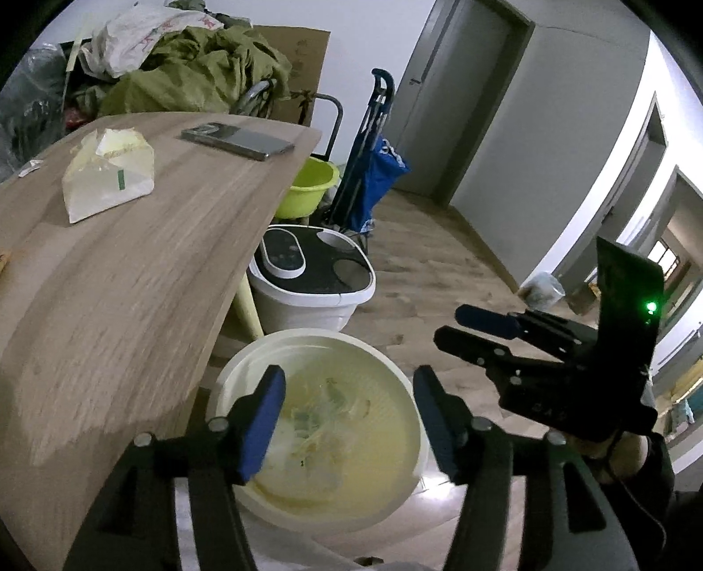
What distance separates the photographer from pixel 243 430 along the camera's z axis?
7.1 cm

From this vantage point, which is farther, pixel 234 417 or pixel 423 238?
pixel 423 238

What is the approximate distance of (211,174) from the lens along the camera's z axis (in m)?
0.240

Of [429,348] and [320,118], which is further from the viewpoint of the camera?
[320,118]

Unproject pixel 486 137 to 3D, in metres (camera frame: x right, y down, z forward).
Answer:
(1.189, -1.320, 1.936)

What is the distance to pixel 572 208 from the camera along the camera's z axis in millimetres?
1326

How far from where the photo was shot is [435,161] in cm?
227.7

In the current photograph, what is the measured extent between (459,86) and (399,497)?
8.547ft

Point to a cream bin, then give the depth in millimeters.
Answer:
(396, 375), 304 millimeters

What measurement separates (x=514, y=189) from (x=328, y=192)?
1444 mm

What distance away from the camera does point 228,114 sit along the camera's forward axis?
416 mm

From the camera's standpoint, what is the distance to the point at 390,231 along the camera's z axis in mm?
1784

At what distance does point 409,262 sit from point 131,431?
5.170 feet

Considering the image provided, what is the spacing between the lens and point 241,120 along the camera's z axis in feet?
1.307

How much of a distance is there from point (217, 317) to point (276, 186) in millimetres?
165

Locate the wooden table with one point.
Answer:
(130, 264)

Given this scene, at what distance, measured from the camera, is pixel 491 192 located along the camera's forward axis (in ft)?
6.479

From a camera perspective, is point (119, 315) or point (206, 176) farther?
point (206, 176)

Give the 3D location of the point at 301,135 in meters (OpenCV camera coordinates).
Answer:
(-0.081, -0.249, 0.397)
